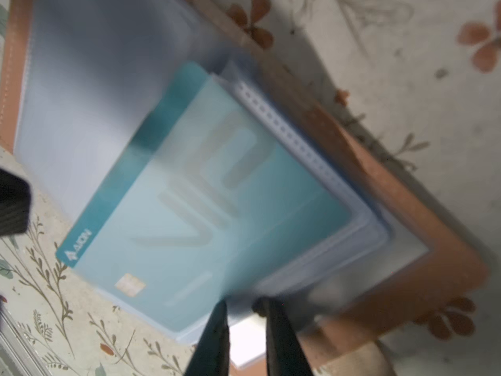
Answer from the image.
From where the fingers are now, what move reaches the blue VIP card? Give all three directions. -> Left: 1.4cm; up: 4.3cm; forward: 0.2cm.
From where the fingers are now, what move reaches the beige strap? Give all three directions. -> Right: 3.6cm; down: 0.7cm; back: 1.2cm.
